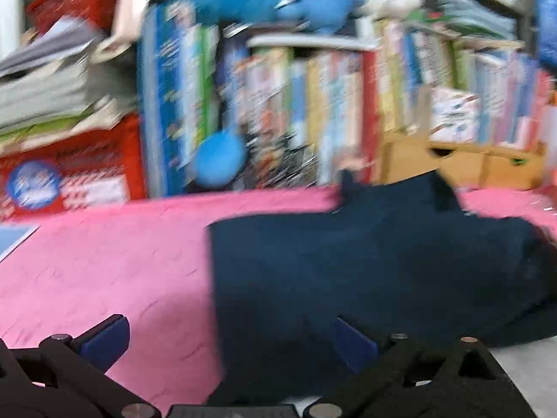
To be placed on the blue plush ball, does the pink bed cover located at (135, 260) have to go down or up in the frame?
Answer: up
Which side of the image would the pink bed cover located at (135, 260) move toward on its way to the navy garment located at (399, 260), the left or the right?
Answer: right
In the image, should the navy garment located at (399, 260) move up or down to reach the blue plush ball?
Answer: up
